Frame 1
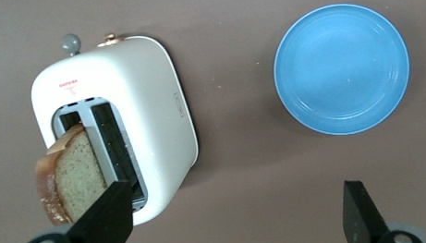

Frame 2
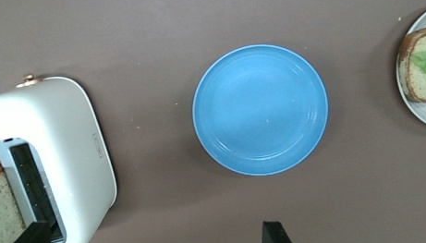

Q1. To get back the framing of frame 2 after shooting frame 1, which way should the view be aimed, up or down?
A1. up

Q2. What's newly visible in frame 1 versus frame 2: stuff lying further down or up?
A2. down

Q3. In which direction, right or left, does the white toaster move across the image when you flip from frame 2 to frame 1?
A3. right

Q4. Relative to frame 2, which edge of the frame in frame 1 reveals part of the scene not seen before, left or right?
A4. left

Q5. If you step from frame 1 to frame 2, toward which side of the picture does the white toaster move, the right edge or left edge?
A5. left edge

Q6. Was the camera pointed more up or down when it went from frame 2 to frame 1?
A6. down

